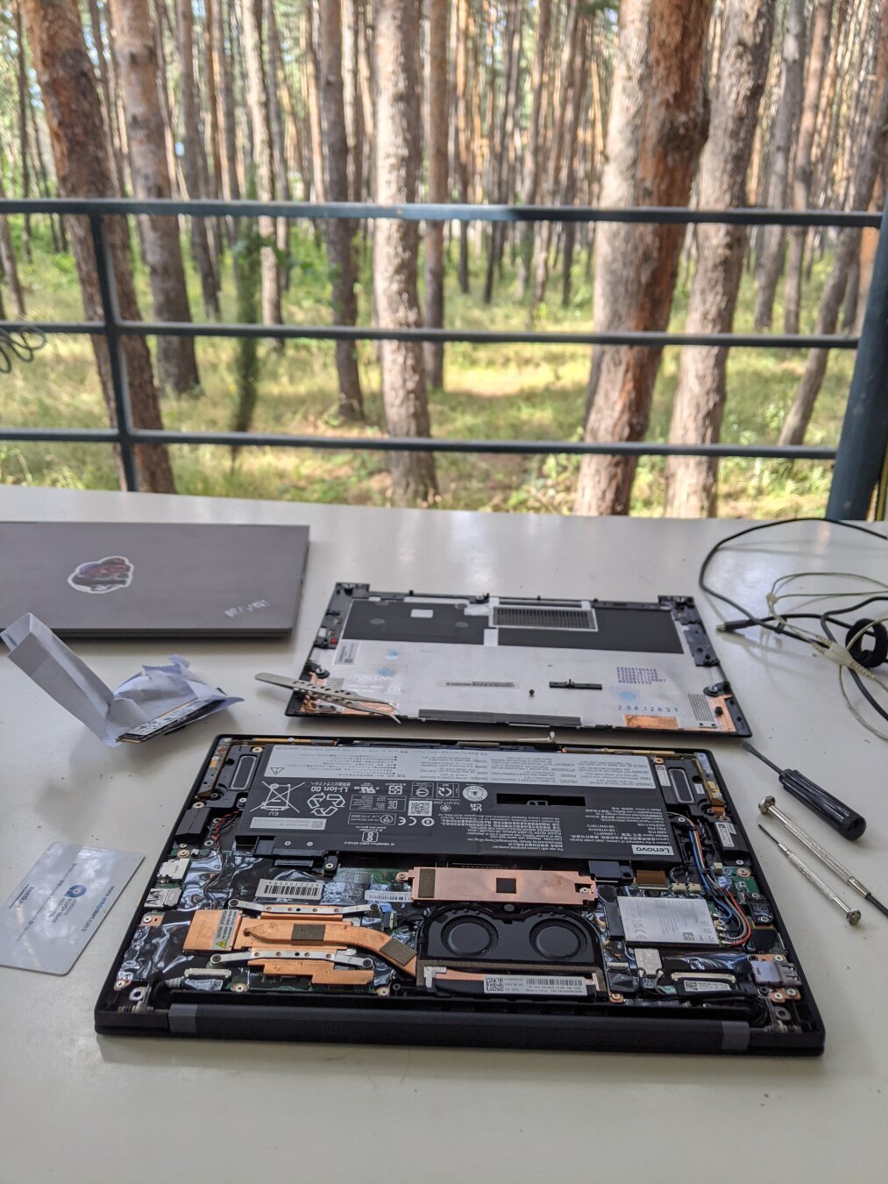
The distance between the lens and the white sticker located at (466, 767) is 76.8 cm.
The distance of the white sticker located at (466, 767) from the silver screwdriver located at (814, 879) is about 21.2 cm.
The straight-line distance between the battery warning label located at (458, 802) and the metal tweezers located at (333, 696) is 14.6 cm.
Measured in 3D, the distance from the spot at pixel (786, 532) to the spot at pixel (531, 781) is 53.7 cm.
